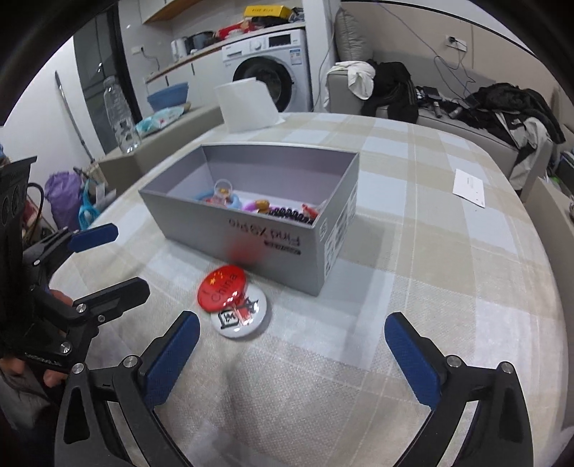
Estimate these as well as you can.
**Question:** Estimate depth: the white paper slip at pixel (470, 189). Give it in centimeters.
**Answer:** 22.0

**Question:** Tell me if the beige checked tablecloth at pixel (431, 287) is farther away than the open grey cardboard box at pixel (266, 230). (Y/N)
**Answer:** Y

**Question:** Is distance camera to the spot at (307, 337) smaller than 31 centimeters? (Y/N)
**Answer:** Y

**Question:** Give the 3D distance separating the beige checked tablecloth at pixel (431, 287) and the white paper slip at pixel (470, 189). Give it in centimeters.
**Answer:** 19.2

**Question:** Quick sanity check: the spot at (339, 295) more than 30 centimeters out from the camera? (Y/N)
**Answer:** N

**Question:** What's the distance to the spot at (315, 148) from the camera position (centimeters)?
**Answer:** 17.2

